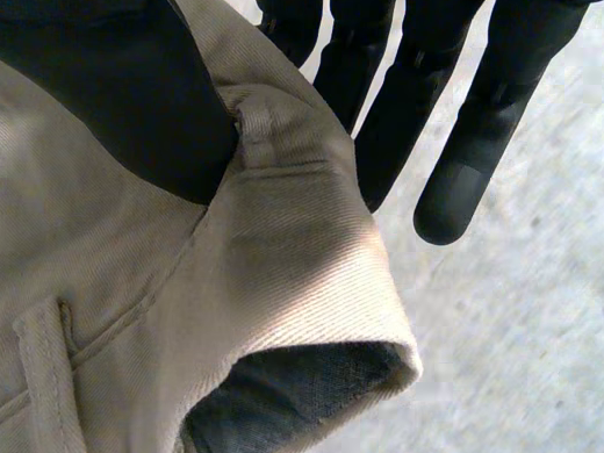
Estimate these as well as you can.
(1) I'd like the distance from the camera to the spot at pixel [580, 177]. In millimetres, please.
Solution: 616
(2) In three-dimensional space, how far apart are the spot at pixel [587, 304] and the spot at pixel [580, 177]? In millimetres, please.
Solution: 172
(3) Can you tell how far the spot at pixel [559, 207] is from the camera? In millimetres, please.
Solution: 620
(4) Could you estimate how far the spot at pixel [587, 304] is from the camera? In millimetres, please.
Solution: 609
